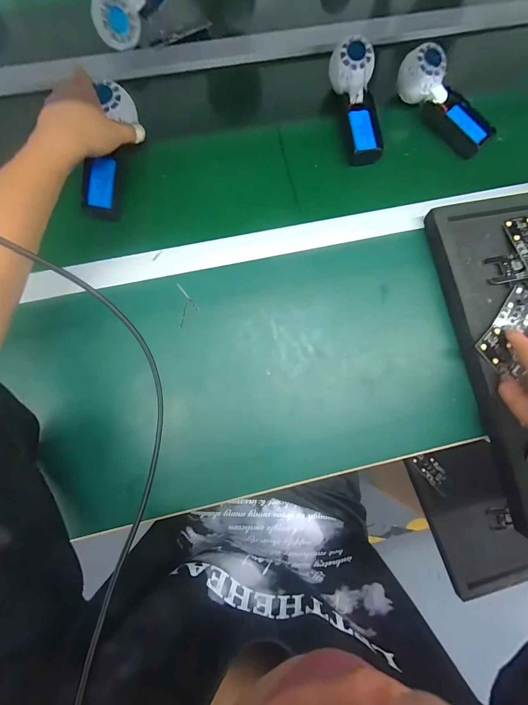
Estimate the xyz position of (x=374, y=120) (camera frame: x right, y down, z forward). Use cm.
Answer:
(16.4, -34.4, 42.5)

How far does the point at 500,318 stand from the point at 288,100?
1.119 m

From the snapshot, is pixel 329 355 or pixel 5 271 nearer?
pixel 5 271

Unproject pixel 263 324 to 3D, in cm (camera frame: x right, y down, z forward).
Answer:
(-0.1, -3.8, 38.9)

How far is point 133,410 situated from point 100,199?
0.292 metres

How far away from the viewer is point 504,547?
52.1cm

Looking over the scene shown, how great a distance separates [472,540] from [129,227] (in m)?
0.847

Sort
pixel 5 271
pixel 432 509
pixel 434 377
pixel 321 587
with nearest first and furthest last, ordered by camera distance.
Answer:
pixel 5 271 < pixel 321 587 < pixel 434 377 < pixel 432 509

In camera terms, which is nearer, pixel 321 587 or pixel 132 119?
pixel 321 587

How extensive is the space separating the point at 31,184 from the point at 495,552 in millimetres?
879

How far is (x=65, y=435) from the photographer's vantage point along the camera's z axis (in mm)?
353

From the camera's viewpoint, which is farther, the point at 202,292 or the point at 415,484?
the point at 415,484

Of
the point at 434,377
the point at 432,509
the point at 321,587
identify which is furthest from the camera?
the point at 432,509

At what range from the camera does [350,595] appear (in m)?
0.319

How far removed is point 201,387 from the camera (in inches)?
14.65

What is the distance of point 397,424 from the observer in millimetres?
367

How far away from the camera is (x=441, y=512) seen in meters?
0.548

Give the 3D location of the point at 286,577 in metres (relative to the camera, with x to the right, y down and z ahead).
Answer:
(0.023, 0.236, 0.300)

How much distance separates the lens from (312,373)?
37.2 cm

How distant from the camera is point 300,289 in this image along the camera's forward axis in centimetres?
39.7

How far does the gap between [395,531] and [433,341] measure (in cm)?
91.3

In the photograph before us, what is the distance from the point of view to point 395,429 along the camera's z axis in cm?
36.5

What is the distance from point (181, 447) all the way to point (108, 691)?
0.682 feet
